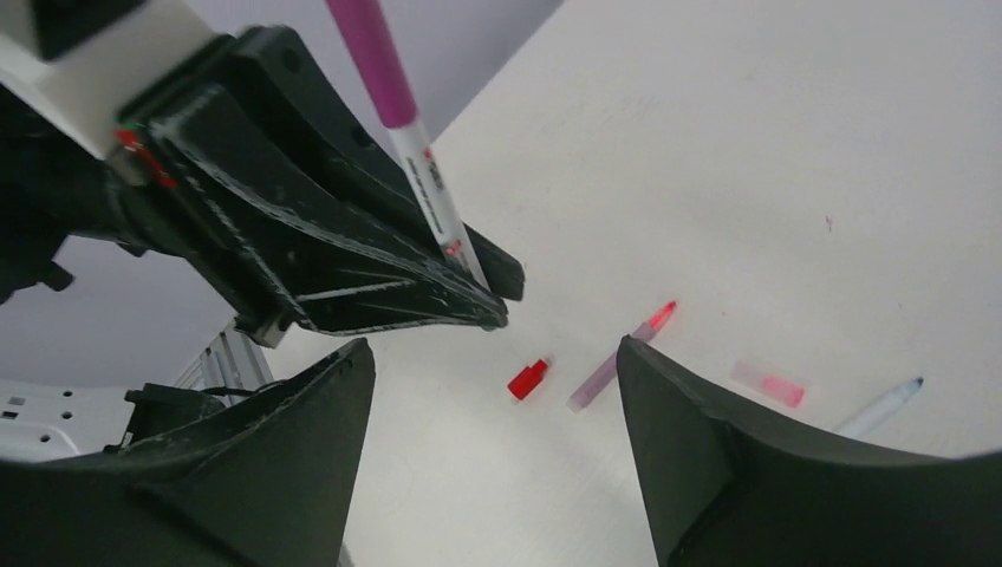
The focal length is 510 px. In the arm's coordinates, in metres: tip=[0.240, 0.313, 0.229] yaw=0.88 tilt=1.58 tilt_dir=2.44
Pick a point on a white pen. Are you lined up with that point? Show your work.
White pen: at (882, 408)
Where the gripper would land if it went straight down: (687, 523)
Error right in the image: about 0.114 m
Error up in the image: about 0.040 m
Image right, in the arm's axes = (cos(yaw), sin(yaw)) = (cos(0.88), sin(0.88)) = (0.637, 0.771)
Image up, in the arm's axes = (-sin(yaw), cos(yaw)) = (-0.771, 0.637)
Move = error right * image right + error up * image up = 0.114 * (0.637, 0.771) + 0.040 * (-0.771, 0.637) = (0.042, 0.113) m
Goal = tip + move = (0.240, 0.313) + (0.042, 0.113) = (0.282, 0.426) m
Distance to move = sqrt(0.042^2 + 0.113^2) = 0.121 m
Lined up (within 0.02 m)? 0.121 >= 0.02, so no
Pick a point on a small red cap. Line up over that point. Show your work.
Small red cap: at (527, 380)
Where the gripper would land if it went straight down: (687, 523)
Error right in the image: about -0.093 m
Error up in the image: about 0.114 m
Image right, in the arm's axes = (cos(yaw), sin(yaw)) = (cos(0.88), sin(0.88)) = (0.637, 0.771)
Image up, in the arm's axes = (-sin(yaw), cos(yaw)) = (-0.771, 0.637)
Move = error right * image right + error up * image up = -0.093 * (0.637, 0.771) + 0.114 * (-0.771, 0.637) = (-0.147, 0.001) m
Goal = tip + move = (0.240, 0.313) + (-0.147, 0.001) = (0.093, 0.314) m
Distance to move = sqrt((-0.147)^2 + 0.001^2) = 0.147 m
Lined up to begin with (within 0.02 m)? 0.147 >= 0.02, so no
